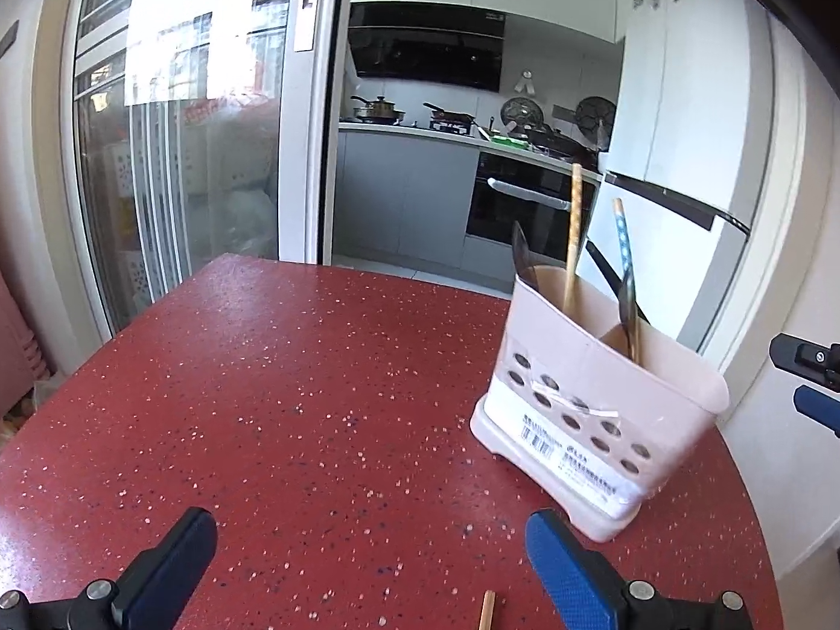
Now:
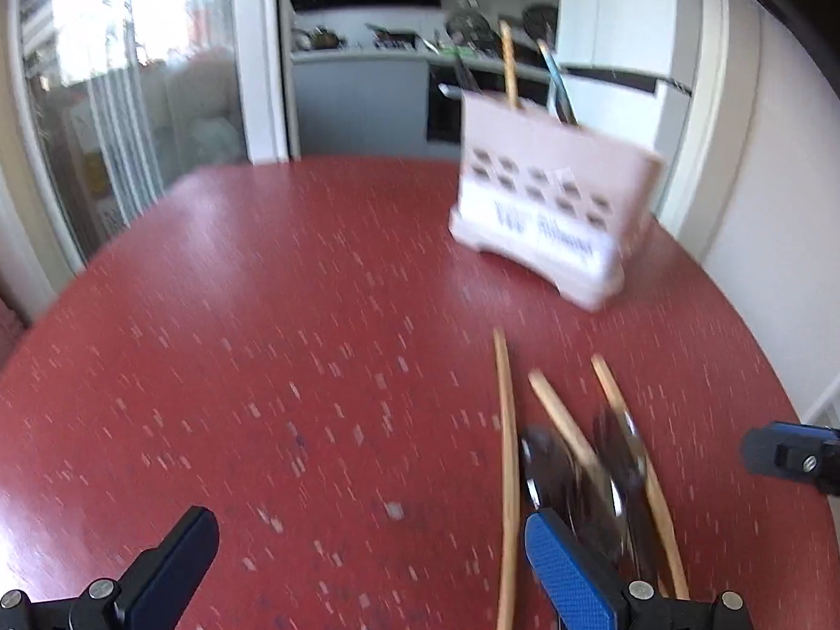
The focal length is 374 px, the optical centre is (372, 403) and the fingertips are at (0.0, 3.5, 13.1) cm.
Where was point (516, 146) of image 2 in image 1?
[563, 367]
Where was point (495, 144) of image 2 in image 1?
[540, 357]
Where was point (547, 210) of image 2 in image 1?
[579, 445]
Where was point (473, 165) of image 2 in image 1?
[510, 367]
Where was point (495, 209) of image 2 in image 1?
[523, 424]
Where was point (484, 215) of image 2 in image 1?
[510, 424]
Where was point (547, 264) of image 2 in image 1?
[564, 491]
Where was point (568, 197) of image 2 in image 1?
[606, 434]
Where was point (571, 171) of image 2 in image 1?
[617, 415]
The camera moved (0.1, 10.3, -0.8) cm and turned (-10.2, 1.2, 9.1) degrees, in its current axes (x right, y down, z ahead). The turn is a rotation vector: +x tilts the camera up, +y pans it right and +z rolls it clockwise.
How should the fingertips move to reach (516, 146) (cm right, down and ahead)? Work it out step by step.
Match in image 1: (563, 367)
Lens distortion: too large to triangulate
Depth ~ 20.3 cm
Right of the camera ~ 10.1 cm
Down from the camera ~ -18.2 cm
From the fingertips = (right, down, depth) - fingertips = (10.1, -18.2, 20.3) - (0.0, 3.5, 13.1) = (10.1, -21.7, 7.2) cm
Between the fingers? no
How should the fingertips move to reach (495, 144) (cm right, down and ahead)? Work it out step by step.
Match in image 1: (540, 357)
Lens distortion: too large to triangulate
Depth ~ 21.0 cm
Right of the camera ~ 8.9 cm
Down from the camera ~ -18.6 cm
From the fingertips = (right, down, depth) - fingertips = (8.9, -18.6, 21.0) - (0.0, 3.5, 13.1) = (8.9, -22.1, 7.9) cm
Between the fingers? no
